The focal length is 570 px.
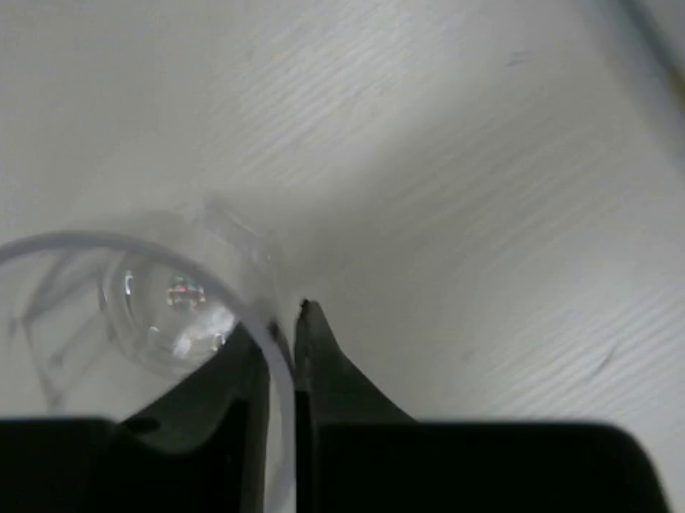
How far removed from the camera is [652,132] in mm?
185

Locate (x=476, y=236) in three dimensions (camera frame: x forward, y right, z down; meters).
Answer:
(0.197, 0.045, -0.007)

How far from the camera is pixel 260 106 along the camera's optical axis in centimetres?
19.3

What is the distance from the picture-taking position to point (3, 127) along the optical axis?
0.202 m

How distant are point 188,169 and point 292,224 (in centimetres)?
4.2

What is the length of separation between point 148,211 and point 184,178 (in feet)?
0.062

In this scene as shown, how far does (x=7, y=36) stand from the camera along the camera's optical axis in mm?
195

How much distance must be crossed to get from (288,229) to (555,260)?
9.2 centimetres

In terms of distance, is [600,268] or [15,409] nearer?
[600,268]

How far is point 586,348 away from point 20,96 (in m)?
0.221

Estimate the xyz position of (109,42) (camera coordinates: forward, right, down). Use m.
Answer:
(0.192, -0.082, -0.075)

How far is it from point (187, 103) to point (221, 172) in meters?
0.027

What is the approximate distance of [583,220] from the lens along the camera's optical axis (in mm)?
193

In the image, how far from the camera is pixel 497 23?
18.1 cm

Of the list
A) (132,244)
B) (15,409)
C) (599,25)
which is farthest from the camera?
(15,409)

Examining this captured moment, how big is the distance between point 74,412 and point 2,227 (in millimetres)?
78

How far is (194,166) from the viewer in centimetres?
19.9

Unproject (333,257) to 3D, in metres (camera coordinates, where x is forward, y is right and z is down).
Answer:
(0.203, -0.004, 0.000)

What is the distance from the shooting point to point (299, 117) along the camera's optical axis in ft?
0.632

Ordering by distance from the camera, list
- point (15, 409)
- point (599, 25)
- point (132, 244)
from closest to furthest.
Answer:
1. point (599, 25)
2. point (132, 244)
3. point (15, 409)

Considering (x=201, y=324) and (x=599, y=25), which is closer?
(x=599, y=25)

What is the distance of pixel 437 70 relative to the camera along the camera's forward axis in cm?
18.6
